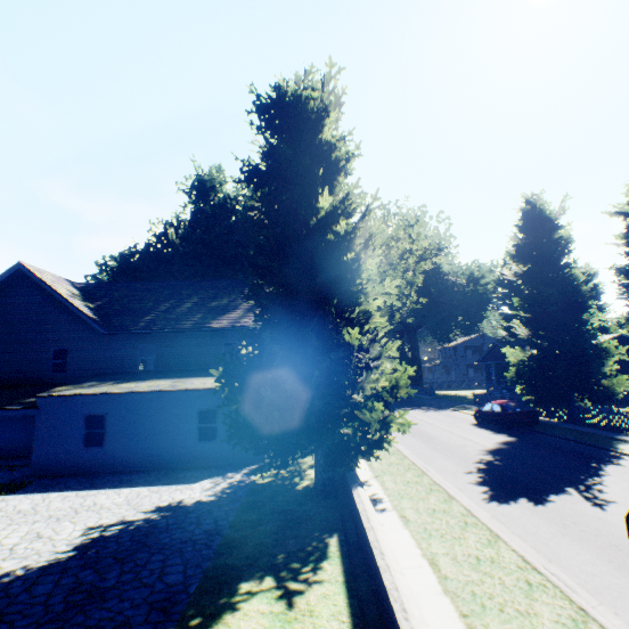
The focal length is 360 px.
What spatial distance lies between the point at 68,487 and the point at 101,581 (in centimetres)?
886

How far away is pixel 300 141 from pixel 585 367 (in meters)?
20.9

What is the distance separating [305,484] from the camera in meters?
13.2

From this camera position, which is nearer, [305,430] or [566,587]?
[566,587]

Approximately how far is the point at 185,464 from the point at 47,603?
10.1 metres

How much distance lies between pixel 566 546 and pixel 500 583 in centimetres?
257

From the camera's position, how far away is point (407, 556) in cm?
756

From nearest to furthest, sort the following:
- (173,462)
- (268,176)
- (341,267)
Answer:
1. (341,267)
2. (268,176)
3. (173,462)

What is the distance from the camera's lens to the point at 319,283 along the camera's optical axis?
12.7m

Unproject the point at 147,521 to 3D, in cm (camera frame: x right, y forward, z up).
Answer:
(-469, 1068, -583)

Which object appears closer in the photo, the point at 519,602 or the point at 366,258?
the point at 519,602

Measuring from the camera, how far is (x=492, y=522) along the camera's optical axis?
9168mm

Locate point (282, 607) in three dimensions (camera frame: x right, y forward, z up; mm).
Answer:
(-540, 6351, -5006)

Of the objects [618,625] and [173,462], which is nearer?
[618,625]

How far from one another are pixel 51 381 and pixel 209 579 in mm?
20068

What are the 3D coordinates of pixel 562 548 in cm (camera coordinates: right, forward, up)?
(535, 764, -503)

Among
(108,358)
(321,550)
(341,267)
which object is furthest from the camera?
(108,358)

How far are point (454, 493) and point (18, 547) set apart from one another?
11672 mm

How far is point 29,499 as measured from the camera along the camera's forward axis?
13.4m

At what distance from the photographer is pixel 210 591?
699 cm

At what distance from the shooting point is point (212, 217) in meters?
37.8

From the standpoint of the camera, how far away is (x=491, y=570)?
682cm

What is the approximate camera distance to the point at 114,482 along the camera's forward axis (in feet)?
49.1
